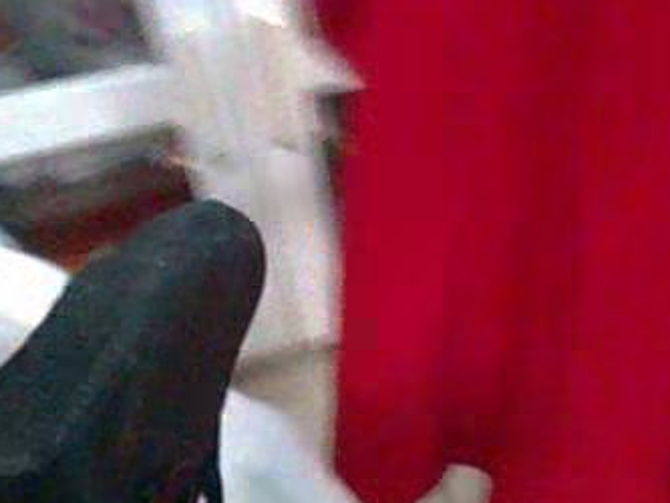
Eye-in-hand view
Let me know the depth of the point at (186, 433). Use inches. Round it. It's roughly 3 inches from the lens.
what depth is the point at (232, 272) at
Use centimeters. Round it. Its depth is about 9 centimeters.
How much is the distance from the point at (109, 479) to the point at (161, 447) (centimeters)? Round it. I get 1 centimeter.
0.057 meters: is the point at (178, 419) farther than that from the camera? Yes.
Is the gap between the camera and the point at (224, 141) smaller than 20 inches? No.
